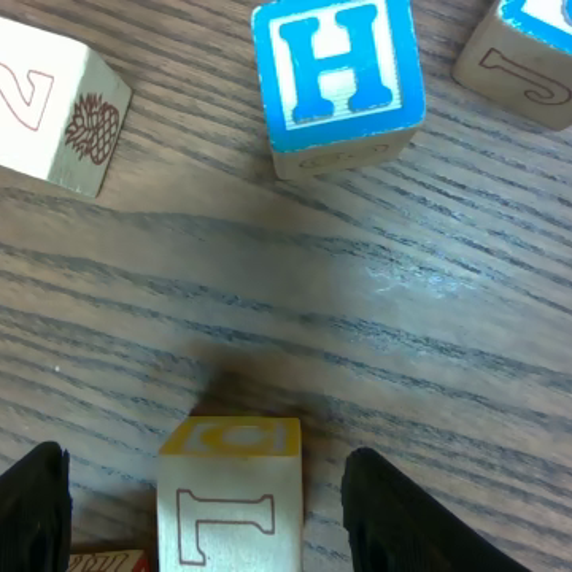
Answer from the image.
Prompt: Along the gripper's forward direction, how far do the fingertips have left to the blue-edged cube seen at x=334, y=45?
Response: 0.038 m

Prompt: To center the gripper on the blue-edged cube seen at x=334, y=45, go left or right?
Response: Right

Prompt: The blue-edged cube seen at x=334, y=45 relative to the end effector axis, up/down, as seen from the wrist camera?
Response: 0.072 m up

